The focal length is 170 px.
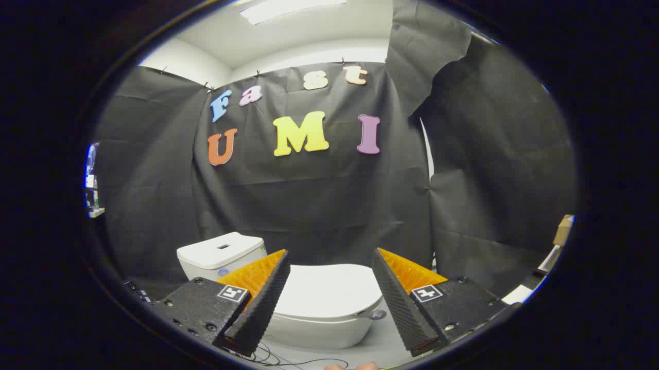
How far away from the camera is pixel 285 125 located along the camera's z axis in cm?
108.4

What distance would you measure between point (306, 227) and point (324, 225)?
0.127m

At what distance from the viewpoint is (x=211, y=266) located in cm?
31.7

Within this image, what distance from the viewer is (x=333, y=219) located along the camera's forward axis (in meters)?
1.122

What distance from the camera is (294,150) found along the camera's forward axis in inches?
42.99

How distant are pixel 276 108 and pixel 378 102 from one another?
765 millimetres

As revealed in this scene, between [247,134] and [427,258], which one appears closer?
[427,258]

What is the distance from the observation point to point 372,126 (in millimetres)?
1041

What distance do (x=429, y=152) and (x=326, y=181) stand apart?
705 mm

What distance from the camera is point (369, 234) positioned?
1115 mm

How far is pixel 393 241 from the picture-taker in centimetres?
106.7

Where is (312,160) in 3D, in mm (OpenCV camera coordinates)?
(-147, -207, 1092)

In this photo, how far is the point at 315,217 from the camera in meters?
1.127

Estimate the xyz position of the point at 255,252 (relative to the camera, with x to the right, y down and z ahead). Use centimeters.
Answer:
(-32.0, 30.2, 56.6)

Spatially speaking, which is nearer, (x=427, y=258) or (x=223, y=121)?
(x=427, y=258)

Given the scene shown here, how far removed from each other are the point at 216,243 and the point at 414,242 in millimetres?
1130
